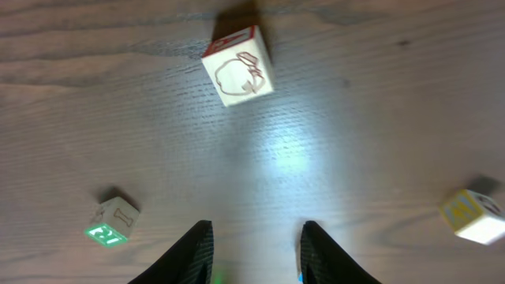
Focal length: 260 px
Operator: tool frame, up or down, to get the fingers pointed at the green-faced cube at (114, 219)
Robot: The gripper should go down.
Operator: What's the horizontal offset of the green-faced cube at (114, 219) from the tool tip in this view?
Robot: Looks like 12.5 cm to the left.
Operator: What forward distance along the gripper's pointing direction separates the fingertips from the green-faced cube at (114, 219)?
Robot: Something like 10.3 cm.
